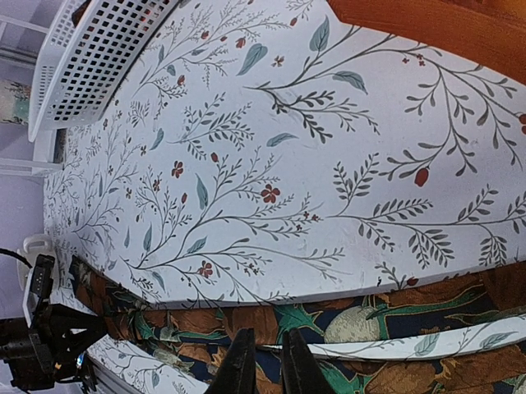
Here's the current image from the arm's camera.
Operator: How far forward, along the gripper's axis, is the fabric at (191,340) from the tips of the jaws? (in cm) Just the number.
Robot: 8.2
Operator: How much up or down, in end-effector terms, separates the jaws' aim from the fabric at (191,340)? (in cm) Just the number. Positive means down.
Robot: +12.2
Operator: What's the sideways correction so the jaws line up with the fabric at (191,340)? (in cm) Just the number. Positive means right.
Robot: -6.5
